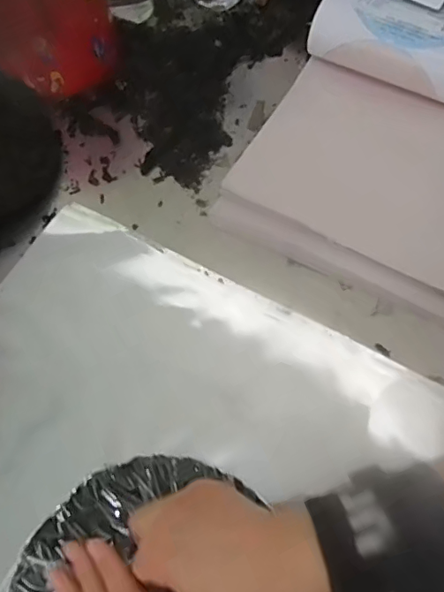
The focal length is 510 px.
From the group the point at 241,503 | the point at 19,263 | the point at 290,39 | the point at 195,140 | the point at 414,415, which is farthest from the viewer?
the point at 290,39

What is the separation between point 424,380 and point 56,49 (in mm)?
495

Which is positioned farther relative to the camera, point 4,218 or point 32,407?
point 4,218

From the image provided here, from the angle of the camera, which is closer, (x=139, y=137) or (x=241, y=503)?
(x=241, y=503)

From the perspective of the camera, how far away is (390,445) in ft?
1.418

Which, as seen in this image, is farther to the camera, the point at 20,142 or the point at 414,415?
the point at 20,142

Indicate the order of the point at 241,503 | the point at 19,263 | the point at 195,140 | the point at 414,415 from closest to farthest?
the point at 241,503 → the point at 414,415 → the point at 19,263 → the point at 195,140

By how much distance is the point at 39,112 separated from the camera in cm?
57.2

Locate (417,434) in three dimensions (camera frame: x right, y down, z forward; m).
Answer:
(0.163, 0.114, 0.431)

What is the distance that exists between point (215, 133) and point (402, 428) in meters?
0.362

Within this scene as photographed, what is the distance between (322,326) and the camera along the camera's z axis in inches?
18.68

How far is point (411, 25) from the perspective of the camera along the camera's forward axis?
1.693 feet

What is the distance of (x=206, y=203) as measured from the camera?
537mm

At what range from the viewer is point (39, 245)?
514 millimetres

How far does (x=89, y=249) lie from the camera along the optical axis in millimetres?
505

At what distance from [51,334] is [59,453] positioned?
0.106m

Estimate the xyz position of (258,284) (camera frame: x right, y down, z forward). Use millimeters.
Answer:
(35, -12, 492)

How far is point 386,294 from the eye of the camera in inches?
18.87

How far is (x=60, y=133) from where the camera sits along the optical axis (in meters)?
0.580

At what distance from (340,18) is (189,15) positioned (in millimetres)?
221

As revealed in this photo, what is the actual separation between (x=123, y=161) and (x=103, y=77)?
121mm

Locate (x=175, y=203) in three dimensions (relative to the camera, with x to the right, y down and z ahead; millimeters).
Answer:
(-50, -100, 538)

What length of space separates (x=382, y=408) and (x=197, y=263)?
0.215 m
